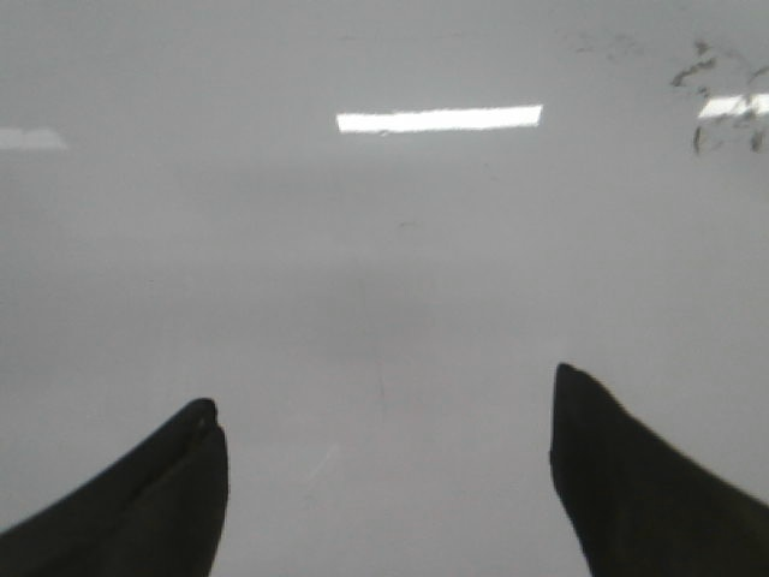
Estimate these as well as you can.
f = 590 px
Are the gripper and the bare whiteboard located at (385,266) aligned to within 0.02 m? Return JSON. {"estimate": false}
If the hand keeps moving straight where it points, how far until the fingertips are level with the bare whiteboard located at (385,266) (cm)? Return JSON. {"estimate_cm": 21.7}
